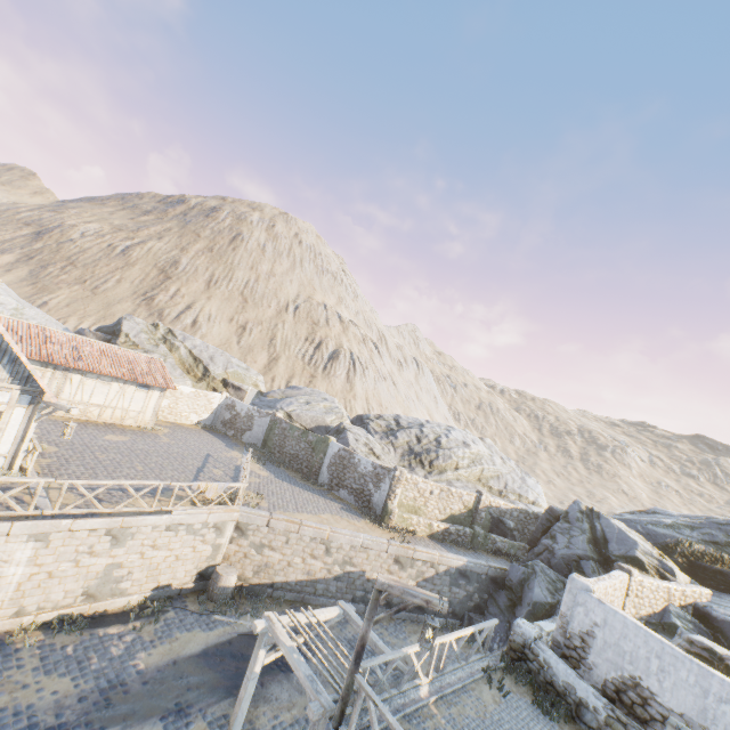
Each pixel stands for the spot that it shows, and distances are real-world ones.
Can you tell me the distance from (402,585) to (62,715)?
9277mm

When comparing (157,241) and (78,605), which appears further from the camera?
(157,241)

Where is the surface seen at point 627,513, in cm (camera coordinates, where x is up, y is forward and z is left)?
(-1093, 2680, -1930)

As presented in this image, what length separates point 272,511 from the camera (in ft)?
56.9

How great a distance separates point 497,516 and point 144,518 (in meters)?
20.0

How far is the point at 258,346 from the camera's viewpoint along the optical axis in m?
58.1

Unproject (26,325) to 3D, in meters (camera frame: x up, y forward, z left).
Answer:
(2.28, 21.16, 19.60)

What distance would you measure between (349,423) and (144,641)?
22.0 meters

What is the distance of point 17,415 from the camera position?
1271 centimetres

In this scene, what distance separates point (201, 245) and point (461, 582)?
2898 inches

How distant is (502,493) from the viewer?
29.0 metres

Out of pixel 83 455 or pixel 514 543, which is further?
pixel 514 543

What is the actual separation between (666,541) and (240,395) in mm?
32041

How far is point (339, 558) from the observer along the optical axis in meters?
17.4

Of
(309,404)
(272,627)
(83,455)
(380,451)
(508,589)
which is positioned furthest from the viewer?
(309,404)

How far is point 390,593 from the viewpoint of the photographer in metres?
7.51

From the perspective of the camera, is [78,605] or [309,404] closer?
[78,605]

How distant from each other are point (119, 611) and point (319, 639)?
746 centimetres

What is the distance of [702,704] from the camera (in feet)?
27.7

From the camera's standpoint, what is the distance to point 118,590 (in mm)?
12875

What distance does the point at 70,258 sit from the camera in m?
57.8

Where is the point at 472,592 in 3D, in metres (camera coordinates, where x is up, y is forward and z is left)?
(-12.05, 19.33, -5.71)

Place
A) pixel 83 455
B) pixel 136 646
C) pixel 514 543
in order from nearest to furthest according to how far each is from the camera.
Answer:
1. pixel 136 646
2. pixel 83 455
3. pixel 514 543
